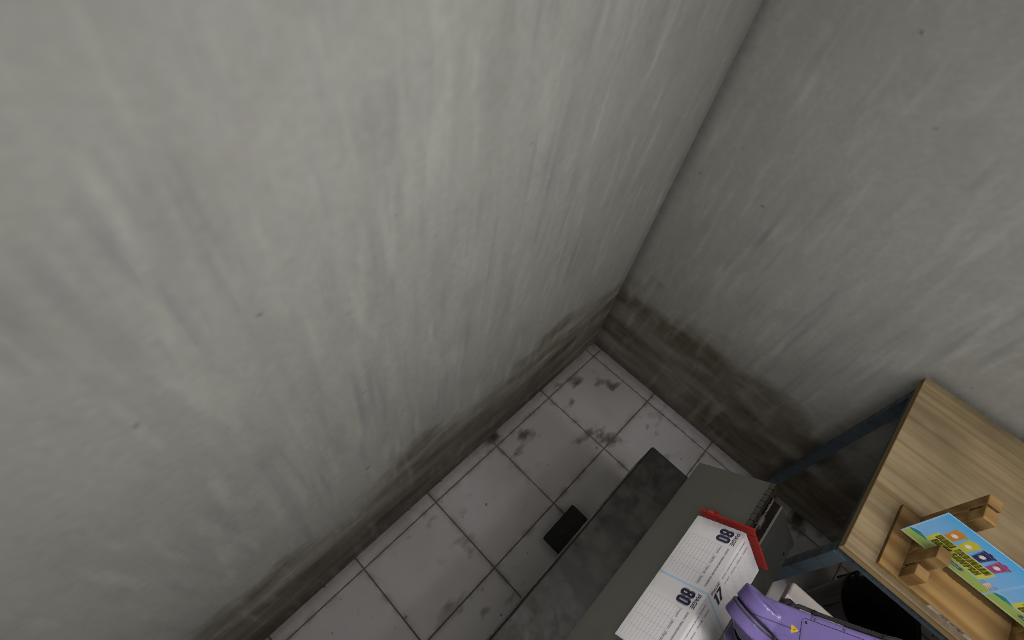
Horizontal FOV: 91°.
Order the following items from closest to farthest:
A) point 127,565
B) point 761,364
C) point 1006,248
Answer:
point 127,565, point 1006,248, point 761,364

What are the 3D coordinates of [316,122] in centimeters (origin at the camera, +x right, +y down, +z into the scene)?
(-19.0, -19.2, 49.4)

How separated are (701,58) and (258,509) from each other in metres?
1.27

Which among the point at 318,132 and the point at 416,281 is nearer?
the point at 318,132

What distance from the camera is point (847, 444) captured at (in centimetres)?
156.1

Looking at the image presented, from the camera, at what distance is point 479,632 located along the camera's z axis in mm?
1574

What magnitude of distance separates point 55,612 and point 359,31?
843mm

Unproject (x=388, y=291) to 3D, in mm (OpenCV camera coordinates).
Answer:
(-190, -44, 780)

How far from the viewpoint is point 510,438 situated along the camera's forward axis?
1.96 m

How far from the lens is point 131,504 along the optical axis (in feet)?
2.16

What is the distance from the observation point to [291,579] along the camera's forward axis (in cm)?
131.8

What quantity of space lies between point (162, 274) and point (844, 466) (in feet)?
6.32

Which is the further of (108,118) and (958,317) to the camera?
(958,317)

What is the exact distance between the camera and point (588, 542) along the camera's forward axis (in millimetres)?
1143

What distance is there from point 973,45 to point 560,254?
0.87 m

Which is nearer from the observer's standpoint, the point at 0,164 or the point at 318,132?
the point at 0,164

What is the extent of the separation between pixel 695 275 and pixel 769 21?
0.75m

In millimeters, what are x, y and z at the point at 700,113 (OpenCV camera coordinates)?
(490, -537, 1322)

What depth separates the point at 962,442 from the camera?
121.7cm

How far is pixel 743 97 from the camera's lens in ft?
4.18

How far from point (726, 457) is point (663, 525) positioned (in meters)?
1.01

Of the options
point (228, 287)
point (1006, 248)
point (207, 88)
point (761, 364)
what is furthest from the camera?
point (761, 364)

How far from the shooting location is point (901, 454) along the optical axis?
1174 mm
